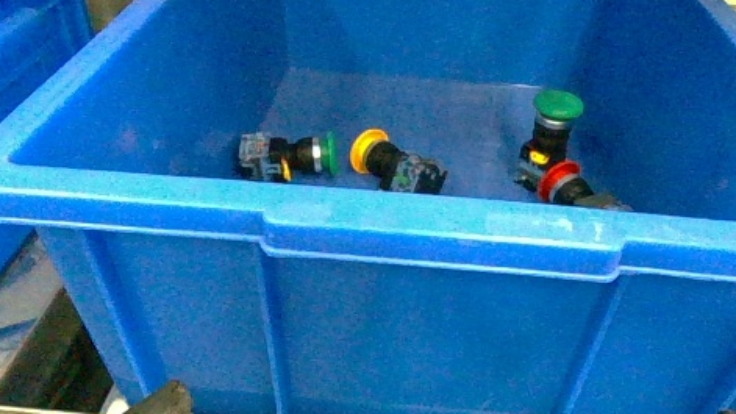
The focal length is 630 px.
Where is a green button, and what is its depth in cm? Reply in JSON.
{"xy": [557, 103], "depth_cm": 50.2}
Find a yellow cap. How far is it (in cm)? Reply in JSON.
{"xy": [369, 138], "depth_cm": 50.5}
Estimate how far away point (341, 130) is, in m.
0.58
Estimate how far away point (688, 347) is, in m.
0.25
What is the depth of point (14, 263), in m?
0.39
